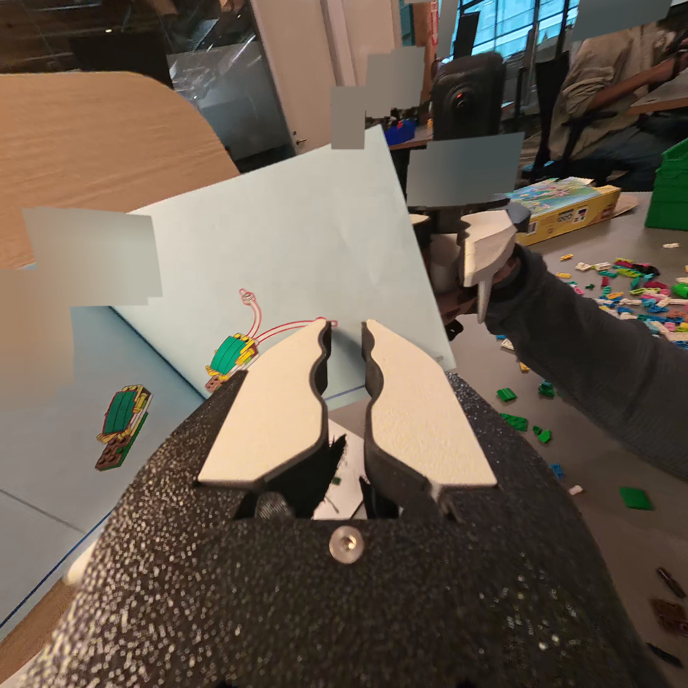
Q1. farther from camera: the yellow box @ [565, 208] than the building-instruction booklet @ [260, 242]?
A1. yes

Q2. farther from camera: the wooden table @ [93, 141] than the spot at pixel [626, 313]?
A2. no

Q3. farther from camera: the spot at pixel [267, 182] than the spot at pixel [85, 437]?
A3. no

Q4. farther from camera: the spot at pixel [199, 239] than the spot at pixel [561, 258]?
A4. no

